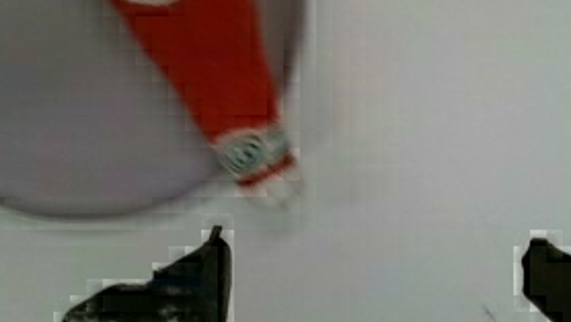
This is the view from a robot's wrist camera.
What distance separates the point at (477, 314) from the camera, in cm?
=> The camera is 32.3 cm from the point at (477, 314).
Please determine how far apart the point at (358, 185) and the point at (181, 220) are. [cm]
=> Straight line: 9.2 cm.
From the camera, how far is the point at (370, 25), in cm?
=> Approximately 33.5 cm.
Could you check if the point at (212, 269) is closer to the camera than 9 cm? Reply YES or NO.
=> NO
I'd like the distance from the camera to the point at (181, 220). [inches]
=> 12.7 in, roughly.
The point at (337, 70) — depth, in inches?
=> I'd say 13.1 in.
